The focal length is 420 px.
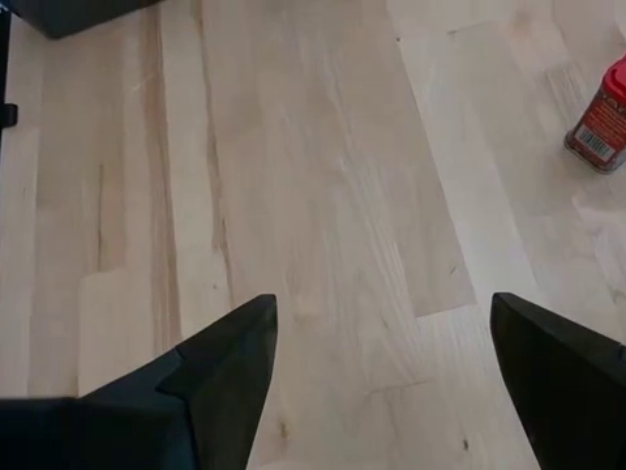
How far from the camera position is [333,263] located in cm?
34.1

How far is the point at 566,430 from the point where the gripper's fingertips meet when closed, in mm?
48

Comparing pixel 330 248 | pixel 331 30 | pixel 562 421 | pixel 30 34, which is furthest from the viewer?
pixel 30 34

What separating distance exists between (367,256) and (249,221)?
10.7cm

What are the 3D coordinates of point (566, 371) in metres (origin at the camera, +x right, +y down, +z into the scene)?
(0.045, 0.024, 0.071)

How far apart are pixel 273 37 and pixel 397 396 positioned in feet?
1.163

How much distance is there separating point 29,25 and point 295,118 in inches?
14.06

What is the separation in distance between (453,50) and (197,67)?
25.2 cm

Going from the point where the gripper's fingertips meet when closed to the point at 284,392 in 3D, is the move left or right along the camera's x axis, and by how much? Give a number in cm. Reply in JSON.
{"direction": "left", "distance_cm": 3.9}

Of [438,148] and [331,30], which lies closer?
[438,148]

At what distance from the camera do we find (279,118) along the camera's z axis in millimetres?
395

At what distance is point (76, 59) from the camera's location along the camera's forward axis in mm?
473

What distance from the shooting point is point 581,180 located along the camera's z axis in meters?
0.317

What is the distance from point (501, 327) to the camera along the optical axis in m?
0.096

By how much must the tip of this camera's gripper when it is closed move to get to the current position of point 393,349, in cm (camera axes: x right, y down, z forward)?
(4.2, 6.7, 20.3)

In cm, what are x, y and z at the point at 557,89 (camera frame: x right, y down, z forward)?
(21.0, -12.5, 34.4)

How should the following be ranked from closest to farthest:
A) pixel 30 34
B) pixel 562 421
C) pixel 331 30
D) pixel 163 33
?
pixel 562 421 < pixel 331 30 < pixel 163 33 < pixel 30 34

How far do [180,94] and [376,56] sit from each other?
0.197m

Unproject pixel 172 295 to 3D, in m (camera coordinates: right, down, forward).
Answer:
(-0.118, 0.051, 0.363)

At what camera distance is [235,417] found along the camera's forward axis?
7.7cm

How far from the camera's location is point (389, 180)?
1.156 feet

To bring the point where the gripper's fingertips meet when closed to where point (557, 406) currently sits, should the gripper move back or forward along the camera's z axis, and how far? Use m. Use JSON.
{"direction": "back", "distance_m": 0.034}

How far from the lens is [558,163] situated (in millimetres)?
325

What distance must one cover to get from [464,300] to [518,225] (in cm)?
7.4

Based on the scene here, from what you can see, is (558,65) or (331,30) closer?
(558,65)

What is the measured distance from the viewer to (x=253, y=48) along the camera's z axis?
427 mm
